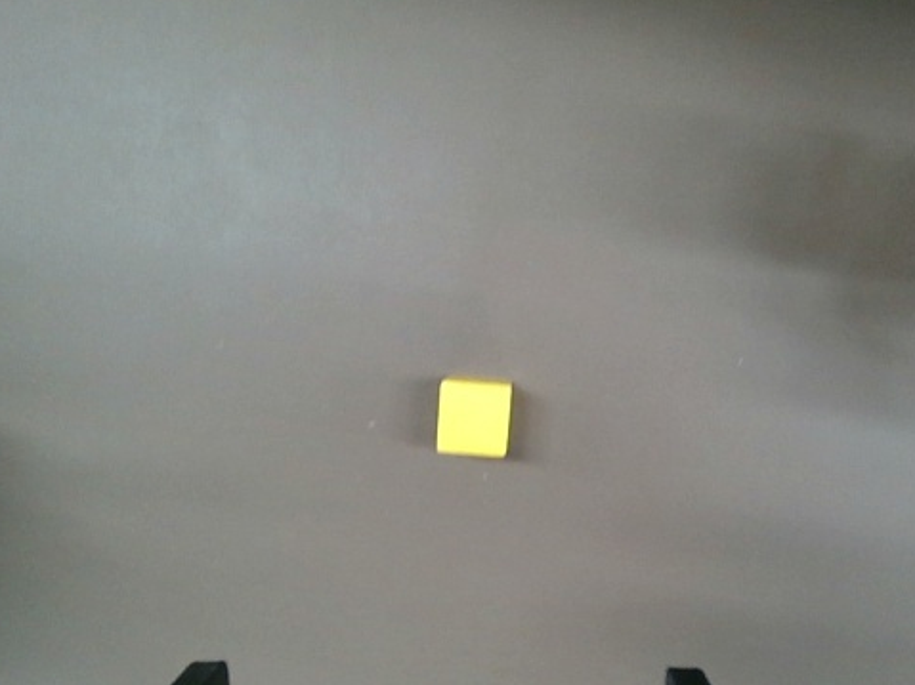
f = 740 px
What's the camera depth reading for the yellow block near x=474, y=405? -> Around 52 cm.
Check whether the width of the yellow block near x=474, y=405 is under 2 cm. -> Nope.
